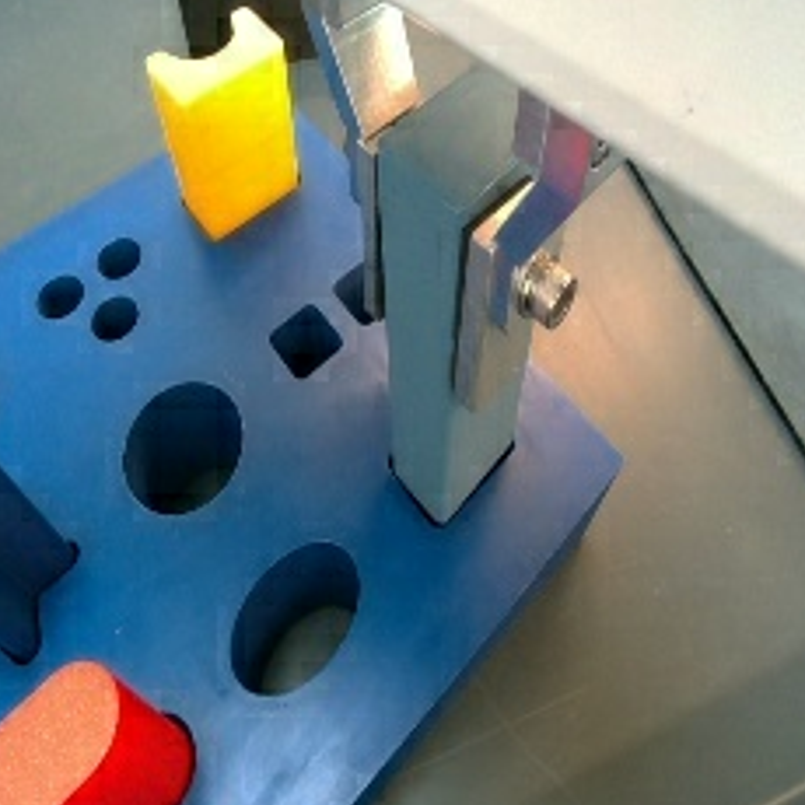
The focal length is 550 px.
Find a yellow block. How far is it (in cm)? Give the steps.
Position in the image: (229, 124)
Endpoints: (170, 141), (288, 106)
Apparent size = √((288 − 170)² + (141 − 106)²) = 123 px
Physical size ≈ 5.0 cm
Depth = focal length × physical size ÷ apparent size = 550 × 5.0 ÷ 123 = 22.4 cm
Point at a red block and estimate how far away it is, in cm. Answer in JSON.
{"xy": [75, 778], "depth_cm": 11.1}
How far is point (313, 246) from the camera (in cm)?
24.5
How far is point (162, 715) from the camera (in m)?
0.15
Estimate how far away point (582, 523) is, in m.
0.21
